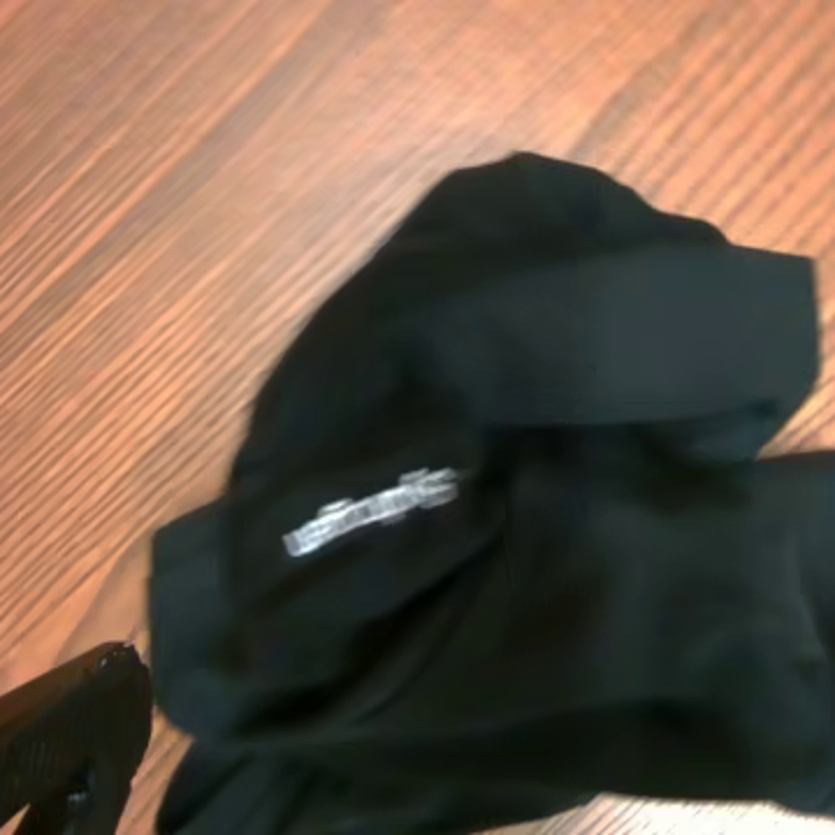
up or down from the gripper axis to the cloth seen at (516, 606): down
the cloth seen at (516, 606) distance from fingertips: 0.122 m
